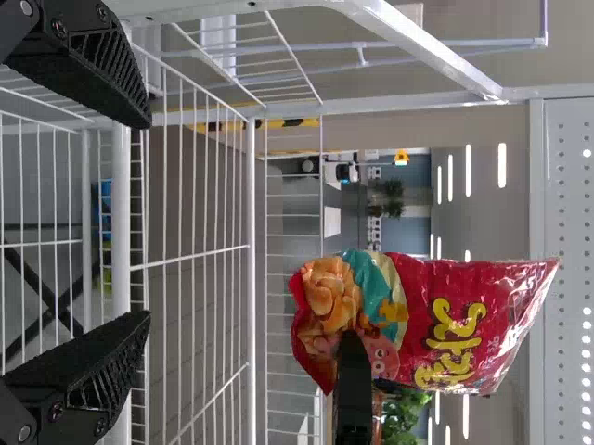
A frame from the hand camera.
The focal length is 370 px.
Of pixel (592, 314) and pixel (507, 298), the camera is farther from pixel (592, 314).
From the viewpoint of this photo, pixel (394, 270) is 313 mm away.
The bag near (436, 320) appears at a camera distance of 295 mm.
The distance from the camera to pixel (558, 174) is 410 mm.
